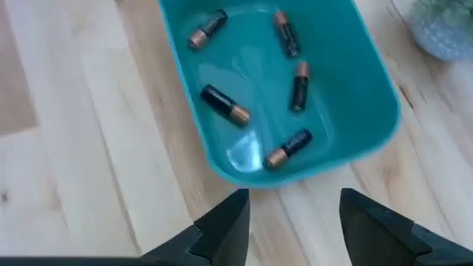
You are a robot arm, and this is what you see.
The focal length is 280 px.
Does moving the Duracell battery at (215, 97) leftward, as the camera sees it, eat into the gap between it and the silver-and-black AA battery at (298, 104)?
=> no
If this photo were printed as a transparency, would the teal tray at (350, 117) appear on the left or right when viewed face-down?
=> left
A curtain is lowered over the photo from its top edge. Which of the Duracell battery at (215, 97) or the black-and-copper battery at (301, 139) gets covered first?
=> the Duracell battery
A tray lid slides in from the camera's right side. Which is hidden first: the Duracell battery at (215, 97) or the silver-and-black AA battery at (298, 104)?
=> the silver-and-black AA battery
